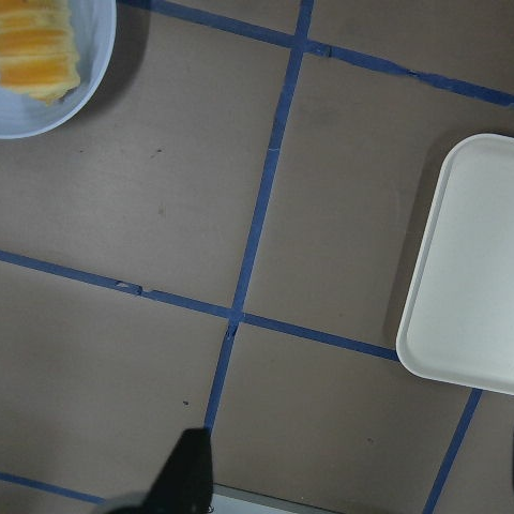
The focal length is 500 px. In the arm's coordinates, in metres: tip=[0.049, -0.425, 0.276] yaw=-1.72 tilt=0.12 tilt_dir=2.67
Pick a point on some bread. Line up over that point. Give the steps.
Bread: pixel (30, 49)
Where the gripper would land: (348, 250)
Error right in the image ≈ -0.229 m
Error up in the image ≈ 0.162 m
Image right, in the arm's axes = (cos(yaw), sin(yaw)) = (cos(-1.72), sin(-1.72)) = (-0.149, -0.989)
Image up, in the arm's axes = (-sin(yaw), cos(yaw)) = (0.989, -0.149)
Move = error right × image right + error up × image up = -0.229 × (-0.149, -0.989) + 0.162 × (0.989, -0.149) = (0.194, 0.202) m
New position = tip + move = (0.049, -0.425) + (0.194, 0.202) = (0.243, -0.223) m
Distance to move = √(0.194² + 0.202²) = 0.280 m
Lined up to begin with (within 0.02 m)? 0.280 ≥ 0.02, so no
